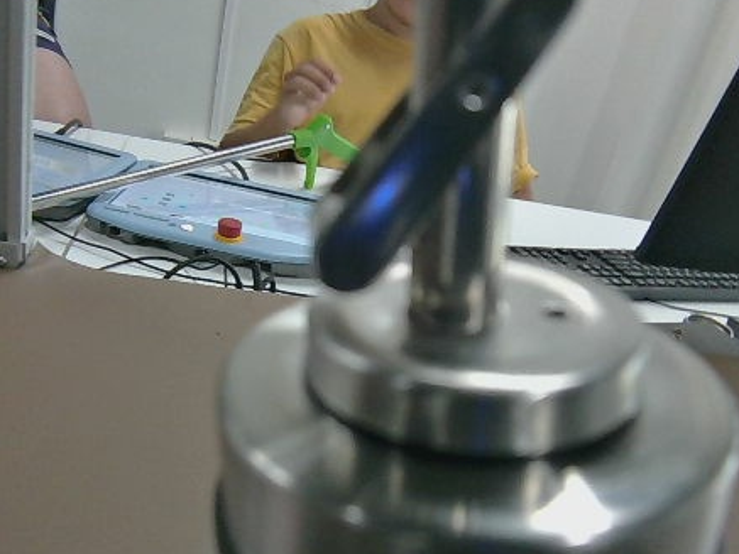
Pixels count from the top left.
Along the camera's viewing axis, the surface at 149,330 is 0.574 meters out.
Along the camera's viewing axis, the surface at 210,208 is 0.997 meters out.
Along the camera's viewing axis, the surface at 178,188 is 1.034 meters out.
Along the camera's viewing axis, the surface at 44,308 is 0.569 meters out.
